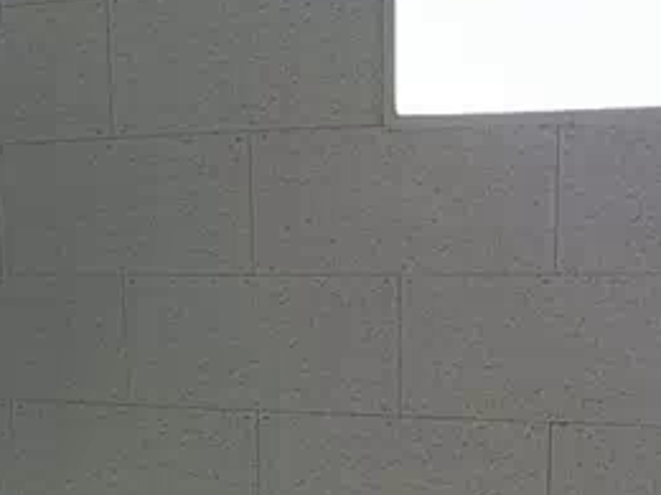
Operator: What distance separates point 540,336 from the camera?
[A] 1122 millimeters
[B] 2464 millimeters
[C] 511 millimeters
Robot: A
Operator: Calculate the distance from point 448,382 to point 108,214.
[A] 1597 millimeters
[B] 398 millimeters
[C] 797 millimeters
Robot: C
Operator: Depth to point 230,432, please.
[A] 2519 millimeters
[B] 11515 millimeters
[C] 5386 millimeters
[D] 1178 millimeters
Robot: D
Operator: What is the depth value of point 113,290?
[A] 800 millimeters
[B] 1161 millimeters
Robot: B
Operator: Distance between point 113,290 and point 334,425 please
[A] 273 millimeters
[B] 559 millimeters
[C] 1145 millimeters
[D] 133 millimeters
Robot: B
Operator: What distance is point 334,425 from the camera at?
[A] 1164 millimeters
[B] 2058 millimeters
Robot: A
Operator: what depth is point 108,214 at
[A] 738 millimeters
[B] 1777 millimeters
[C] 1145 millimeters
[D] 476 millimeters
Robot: C
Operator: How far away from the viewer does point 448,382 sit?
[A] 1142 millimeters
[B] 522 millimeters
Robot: A
